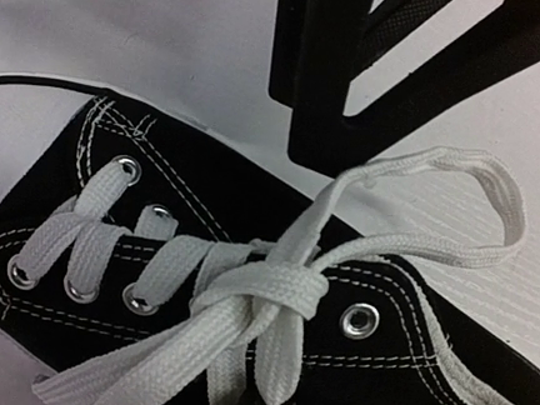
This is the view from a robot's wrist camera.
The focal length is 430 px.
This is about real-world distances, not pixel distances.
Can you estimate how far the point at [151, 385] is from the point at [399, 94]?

about 76 mm

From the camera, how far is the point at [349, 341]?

about 96 mm

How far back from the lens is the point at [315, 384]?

about 99 mm

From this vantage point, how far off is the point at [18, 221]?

about 99 mm

